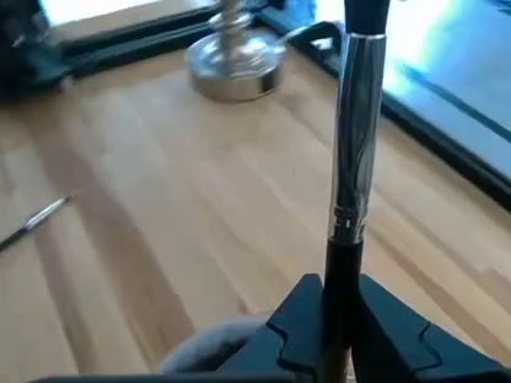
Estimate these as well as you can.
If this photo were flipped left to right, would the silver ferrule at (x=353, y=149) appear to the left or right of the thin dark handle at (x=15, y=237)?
left

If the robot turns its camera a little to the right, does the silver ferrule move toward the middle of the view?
yes

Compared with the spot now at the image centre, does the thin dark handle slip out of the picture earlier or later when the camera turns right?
earlier

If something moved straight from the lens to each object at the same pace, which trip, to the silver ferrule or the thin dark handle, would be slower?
the thin dark handle

